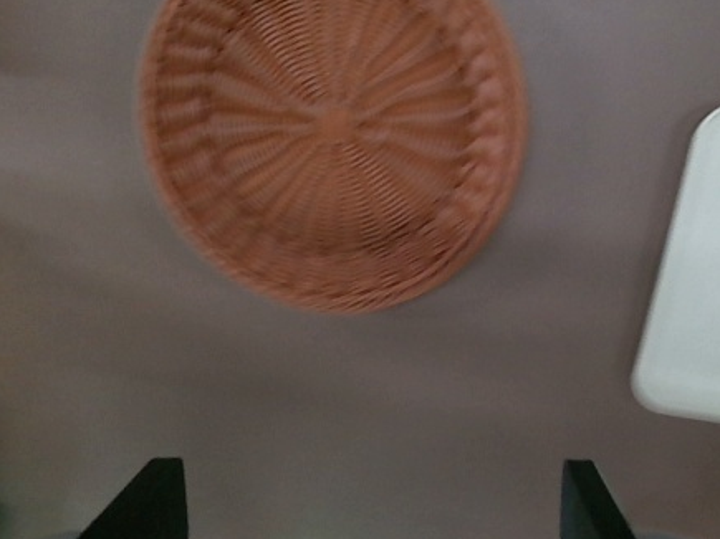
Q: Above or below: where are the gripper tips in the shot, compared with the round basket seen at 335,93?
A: below
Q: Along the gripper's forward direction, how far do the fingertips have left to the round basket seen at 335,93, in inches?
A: 14.6 in
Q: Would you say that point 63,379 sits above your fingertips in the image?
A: yes
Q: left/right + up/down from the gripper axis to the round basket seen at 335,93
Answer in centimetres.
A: left 5.8 cm / up 12.7 cm
